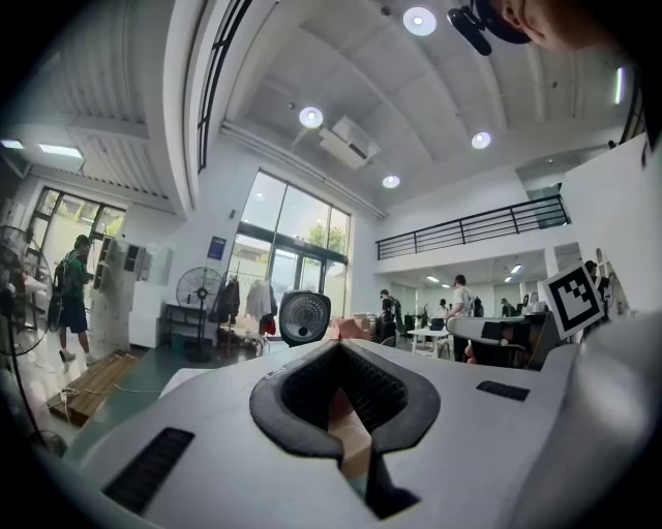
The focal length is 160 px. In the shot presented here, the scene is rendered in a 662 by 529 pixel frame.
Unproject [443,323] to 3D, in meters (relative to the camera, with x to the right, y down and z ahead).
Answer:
(1.797, 1.029, 2.256)

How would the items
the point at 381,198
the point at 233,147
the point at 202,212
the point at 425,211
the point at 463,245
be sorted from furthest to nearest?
the point at 381,198, the point at 425,211, the point at 463,245, the point at 233,147, the point at 202,212

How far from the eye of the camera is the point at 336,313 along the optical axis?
186.41 inches

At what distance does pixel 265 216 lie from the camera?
12.074ft

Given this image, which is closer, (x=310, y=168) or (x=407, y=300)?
(x=310, y=168)

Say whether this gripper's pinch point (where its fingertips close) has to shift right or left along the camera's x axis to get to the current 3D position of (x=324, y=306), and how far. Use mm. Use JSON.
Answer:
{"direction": "left", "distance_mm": 70}

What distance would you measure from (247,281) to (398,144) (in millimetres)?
5713

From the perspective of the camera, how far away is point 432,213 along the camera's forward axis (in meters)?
4.569

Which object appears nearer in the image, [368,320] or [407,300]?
[368,320]

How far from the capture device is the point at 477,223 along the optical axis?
11.295ft

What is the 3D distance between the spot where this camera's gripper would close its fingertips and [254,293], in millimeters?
3349

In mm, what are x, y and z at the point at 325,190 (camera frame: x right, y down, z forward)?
(-368, -2351, 4785)

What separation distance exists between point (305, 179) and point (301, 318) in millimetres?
4634

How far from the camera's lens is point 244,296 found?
306.5cm

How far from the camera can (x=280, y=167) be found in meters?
3.889

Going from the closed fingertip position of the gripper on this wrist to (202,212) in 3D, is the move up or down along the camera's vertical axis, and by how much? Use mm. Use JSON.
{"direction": "up", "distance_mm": 1090}

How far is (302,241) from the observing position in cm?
428.2

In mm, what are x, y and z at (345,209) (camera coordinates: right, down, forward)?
(334, -1949, 5459)

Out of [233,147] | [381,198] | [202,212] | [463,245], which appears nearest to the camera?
[202,212]

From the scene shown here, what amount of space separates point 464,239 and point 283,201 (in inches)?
204.85

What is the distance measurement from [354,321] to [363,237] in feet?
11.371

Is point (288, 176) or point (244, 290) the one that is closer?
point (244, 290)

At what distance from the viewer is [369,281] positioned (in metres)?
5.504

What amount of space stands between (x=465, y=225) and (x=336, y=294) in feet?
14.428

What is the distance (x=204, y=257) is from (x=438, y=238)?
5978 mm

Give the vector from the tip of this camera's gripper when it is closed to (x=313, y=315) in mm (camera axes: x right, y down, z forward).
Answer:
(-119, 203, 628)

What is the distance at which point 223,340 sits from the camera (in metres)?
2.357
